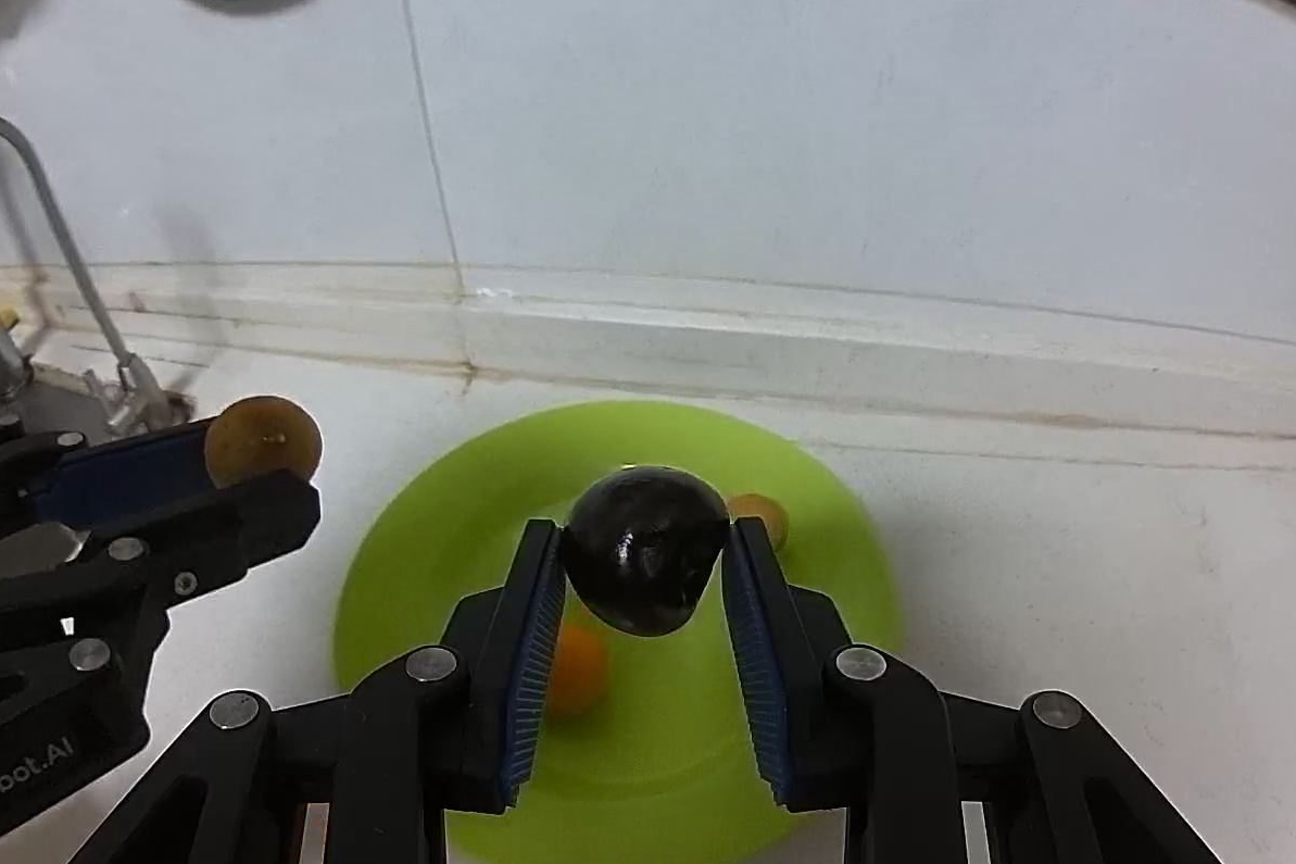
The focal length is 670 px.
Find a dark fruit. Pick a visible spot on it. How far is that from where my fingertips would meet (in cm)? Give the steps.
Where the fingertips would meet: at (647, 541), depth ≈ 12.9 cm
Dark fruit: at (642, 539), depth ≈ 10.7 cm
Forward = object depth - fingertip depth = 10.7 - 12.9 = -2.2 cm
Right of the fingertips ≈ -0.1 cm
Down from the fingertips ≈ -0.7 cm
Straight-line distance = sqrt(forward^2 + right^2 + down^2) = sqrt((-2.2)^2 + (-0.1)^2 + (-0.7)^2) = 2.3 cm
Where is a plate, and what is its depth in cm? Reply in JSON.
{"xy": [642, 789], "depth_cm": 19.1}
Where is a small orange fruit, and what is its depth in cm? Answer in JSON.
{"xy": [581, 662], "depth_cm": 21.0}
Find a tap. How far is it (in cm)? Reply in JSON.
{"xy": [141, 401], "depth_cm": 34.6}
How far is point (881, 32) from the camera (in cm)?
23.7
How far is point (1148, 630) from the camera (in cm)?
21.5
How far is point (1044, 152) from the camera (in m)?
0.249
